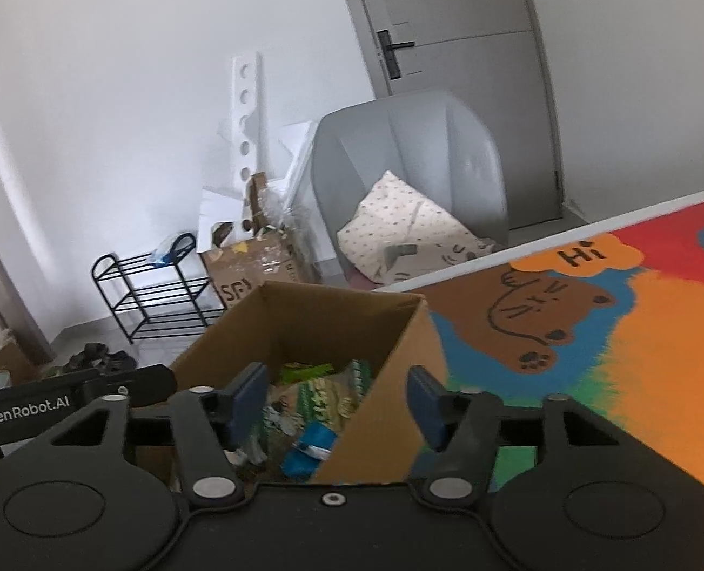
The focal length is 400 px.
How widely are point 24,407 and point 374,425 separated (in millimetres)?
164

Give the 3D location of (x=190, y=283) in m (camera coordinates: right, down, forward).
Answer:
(-0.785, -0.007, 1.874)

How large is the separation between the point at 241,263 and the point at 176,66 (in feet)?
3.172

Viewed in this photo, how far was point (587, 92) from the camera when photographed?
132.3cm

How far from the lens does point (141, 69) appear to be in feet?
4.922

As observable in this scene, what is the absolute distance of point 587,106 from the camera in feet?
4.483

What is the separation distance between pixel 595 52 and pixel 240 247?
164.8 cm

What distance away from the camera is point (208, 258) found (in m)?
1.644

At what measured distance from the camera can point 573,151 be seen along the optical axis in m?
1.633

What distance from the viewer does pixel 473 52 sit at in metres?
1.548

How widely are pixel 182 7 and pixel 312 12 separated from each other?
1.948ft

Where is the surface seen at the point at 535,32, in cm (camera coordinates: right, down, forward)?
(87.7, -117.1, 148.0)

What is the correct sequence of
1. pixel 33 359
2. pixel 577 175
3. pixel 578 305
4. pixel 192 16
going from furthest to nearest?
pixel 33 359 > pixel 577 175 > pixel 192 16 > pixel 578 305

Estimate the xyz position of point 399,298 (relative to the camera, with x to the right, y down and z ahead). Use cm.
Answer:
(3.2, 0.9, 27.3)

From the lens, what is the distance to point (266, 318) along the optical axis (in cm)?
34.4

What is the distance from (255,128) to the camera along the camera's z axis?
64.03 inches

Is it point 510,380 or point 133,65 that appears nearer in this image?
point 510,380

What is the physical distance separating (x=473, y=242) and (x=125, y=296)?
75.49 inches

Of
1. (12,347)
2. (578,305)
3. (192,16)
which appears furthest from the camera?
(12,347)

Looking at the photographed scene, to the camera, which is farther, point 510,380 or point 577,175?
point 577,175

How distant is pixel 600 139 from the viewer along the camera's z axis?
53.84 inches

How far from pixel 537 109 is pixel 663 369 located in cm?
180.7

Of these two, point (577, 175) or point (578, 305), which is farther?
point (577, 175)
